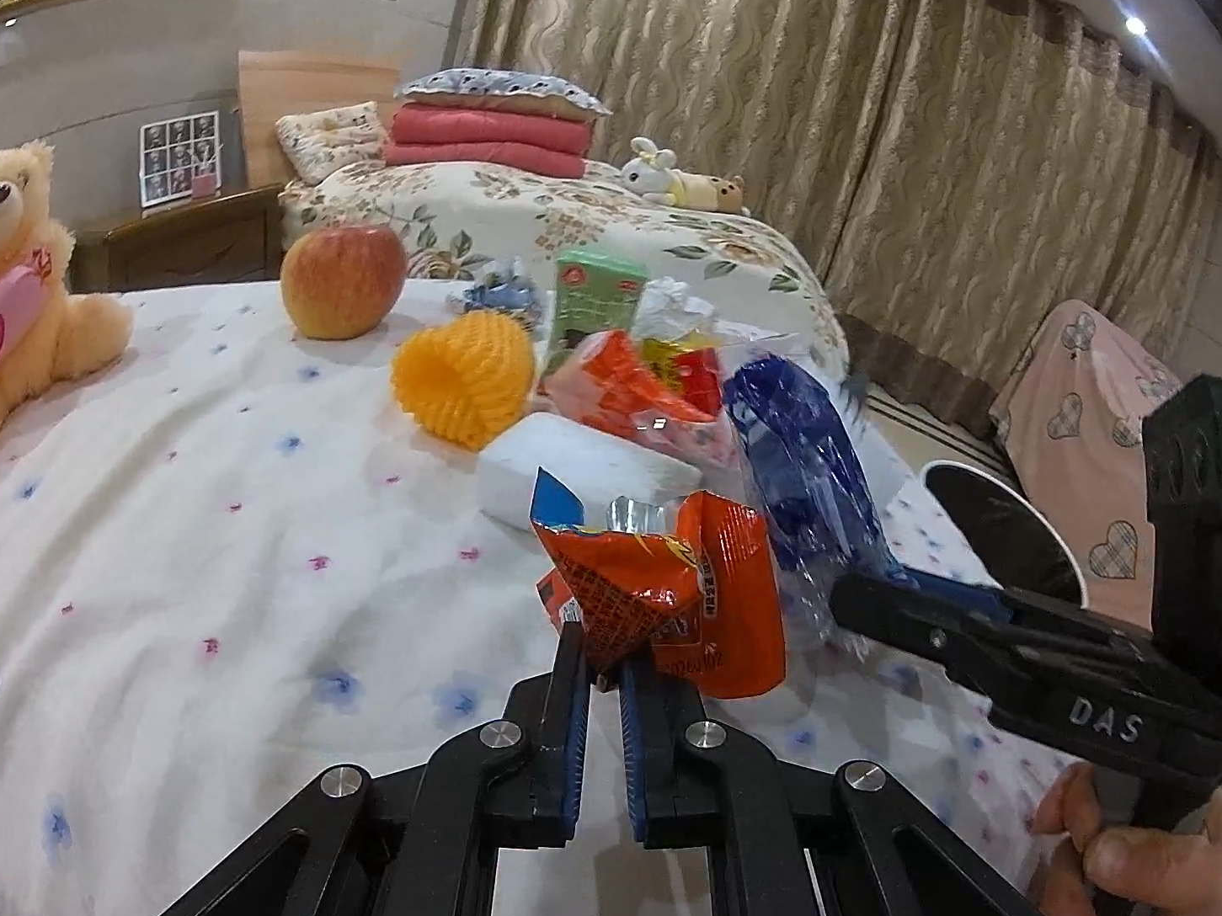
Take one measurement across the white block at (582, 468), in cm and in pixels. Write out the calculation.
Physical size ≈ 8.3 cm
Edges: (476, 474), (687, 464)
Apparent size = sqrt((687 - 476)^2 + (474 - 464)^2) = 211 px
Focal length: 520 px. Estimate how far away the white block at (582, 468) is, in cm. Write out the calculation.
Depth = focal length * physical size / apparent size = 520 * 8.3 / 211 = 20.5 cm
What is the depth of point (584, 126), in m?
1.187
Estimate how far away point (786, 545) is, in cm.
15.7
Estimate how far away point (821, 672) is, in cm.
17.7
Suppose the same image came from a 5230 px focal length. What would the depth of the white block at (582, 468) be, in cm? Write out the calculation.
Depth = focal length * physical size / apparent size = 5230 * 8.3 / 211 = 205.7 cm
